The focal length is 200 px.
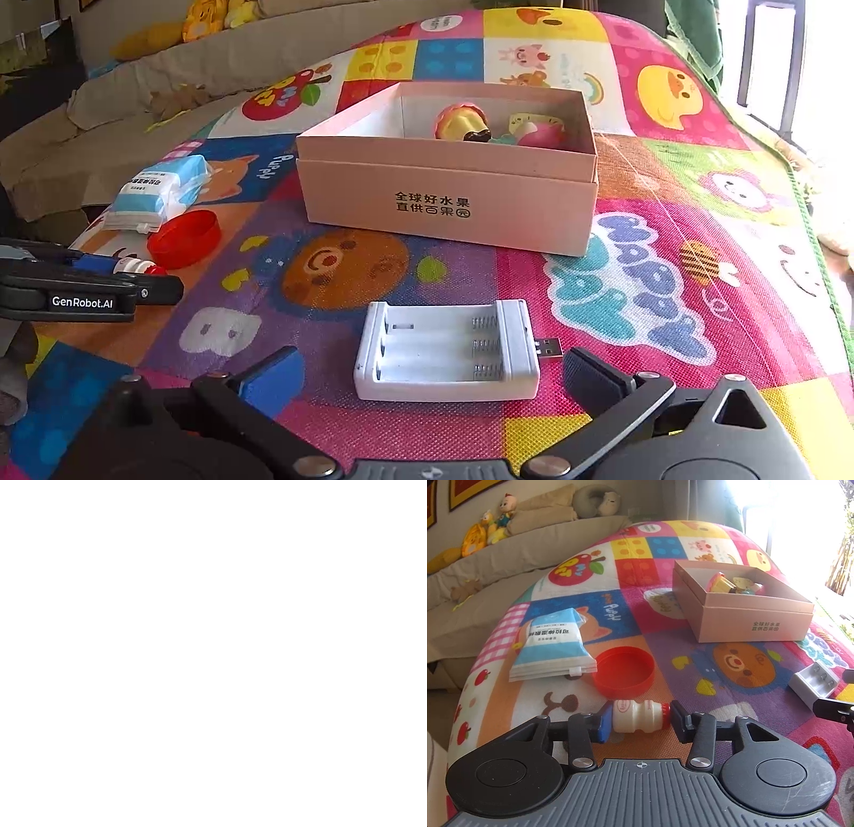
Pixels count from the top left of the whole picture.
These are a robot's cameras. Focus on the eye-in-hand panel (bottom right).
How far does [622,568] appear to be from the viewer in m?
0.432

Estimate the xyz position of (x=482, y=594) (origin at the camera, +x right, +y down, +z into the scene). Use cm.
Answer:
(-86.1, -33.4, 79.4)

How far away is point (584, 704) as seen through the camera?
175 mm

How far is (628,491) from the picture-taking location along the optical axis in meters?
1.003

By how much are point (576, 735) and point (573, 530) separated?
1.219 metres

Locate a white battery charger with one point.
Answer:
[813,684]

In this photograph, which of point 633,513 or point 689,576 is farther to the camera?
point 633,513

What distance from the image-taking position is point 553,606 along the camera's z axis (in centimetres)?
35.5

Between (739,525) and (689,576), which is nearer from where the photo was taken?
(689,576)

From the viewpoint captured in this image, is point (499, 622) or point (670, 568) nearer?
point (499, 622)

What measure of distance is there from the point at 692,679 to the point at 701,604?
8.9cm

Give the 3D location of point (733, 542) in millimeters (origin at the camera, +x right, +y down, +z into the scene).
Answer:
(303, -376, 528)

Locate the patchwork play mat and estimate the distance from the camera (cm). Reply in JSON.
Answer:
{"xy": [734, 693], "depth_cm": 17.9}

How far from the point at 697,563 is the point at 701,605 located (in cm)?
18.8

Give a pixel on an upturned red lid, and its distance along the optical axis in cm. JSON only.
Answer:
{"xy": [624, 671], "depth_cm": 20.3}

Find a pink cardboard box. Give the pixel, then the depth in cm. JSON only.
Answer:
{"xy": [747, 624], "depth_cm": 22.7}

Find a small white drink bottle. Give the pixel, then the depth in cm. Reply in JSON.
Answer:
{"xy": [639, 718], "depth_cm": 13.0}

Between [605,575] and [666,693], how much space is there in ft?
1.099

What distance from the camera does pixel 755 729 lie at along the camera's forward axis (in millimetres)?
81

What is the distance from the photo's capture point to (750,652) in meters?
0.228

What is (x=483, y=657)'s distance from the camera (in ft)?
0.790

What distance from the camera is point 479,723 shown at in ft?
0.478
